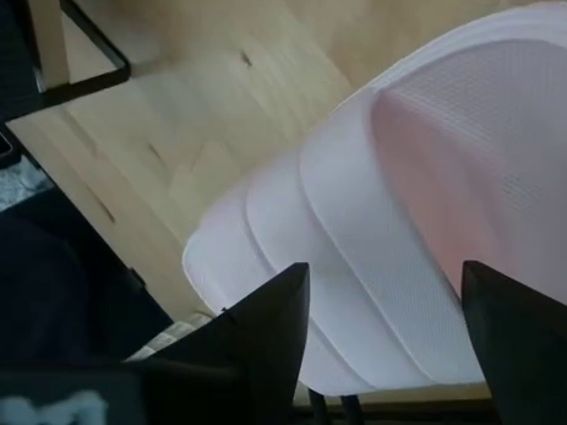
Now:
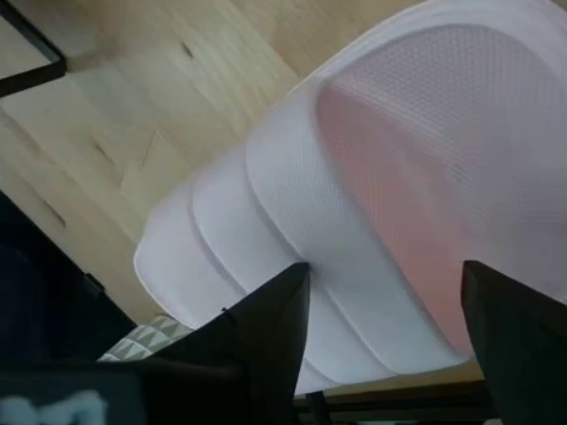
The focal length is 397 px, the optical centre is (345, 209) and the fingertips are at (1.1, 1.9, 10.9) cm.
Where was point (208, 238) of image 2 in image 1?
[262, 238]
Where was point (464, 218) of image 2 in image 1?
[515, 229]
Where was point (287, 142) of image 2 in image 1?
[341, 147]
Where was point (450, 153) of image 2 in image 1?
[503, 163]
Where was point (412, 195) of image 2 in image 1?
[464, 204]
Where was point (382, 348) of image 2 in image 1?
[421, 352]
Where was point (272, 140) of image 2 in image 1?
[331, 146]
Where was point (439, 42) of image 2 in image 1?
[497, 56]
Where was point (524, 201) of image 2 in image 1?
out of view
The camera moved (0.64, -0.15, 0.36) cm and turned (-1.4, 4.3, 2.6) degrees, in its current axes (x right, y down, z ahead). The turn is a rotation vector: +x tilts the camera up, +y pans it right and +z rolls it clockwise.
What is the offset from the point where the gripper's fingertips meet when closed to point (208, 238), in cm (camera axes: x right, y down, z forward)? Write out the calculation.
In image 1: (262, 238)
Lens distortion: small
Without the rotation = (262, 238) rotated by (1.4, -4.3, -2.6) degrees = (232, 233)
Parallax in x = 232 - 208 = 24 px
Pixels from centre = 232 - 345 = -113 px
Depth = (focal length · move right - pixels from centre · move ahead) / parallax = (397 · 0.64 - (-113) · 0.36) / 24 = (254.08 - (-40.68)) / 24 = 294.76 / 24 = 12.3 cm
Right of the camera = (x - centre x) · depth / focal length = (208 - 345) · 12.3 / 397 = -4.2 cm
Down from the camera = (y - centre y) · depth / focal length = (238 - 209) · 12.3 / 397 = 0.9 cm
From the fingertips = (right, down, depth) - fingertips = (-4.2, 0.9, 12.3) - (1.1, 1.9, 10.9) = (-5.3, -1.0, 1.4) cm
Between the fingers? no
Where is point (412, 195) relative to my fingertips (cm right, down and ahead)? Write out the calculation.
In image 1: (464, 204)
Lens distortion: small
Without the rotation = (464, 204) rotated by (1.4, -4.3, -2.6) degrees = (432, 190)
Parallax in x = 432 - 412 = 20 px
Pixels from centre = 432 - 345 = 87 px
Depth = (focal length · move right - pixels from centre · move ahead) / parallax = (397 · 0.64 - 87 · 0.36) / 20 = (254.08 - 31.32) / 20 = 222.76 / 20 = 11.1 cm
Right of the camera = (x - centre x) · depth / focal length = (412 - 345) · 11.1 / 397 = 1.9 cm
Down from the camera = (y - centre y) · depth / focal length = (195 - 209) · 11.1 / 397 = -0.4 cm
From the fingertips = (right, down, depth) - fingertips = (1.9, -0.4, 11.1) - (1.1, 1.9, 10.9) = (0.8, -2.3, 0.2) cm
Between the fingers? no
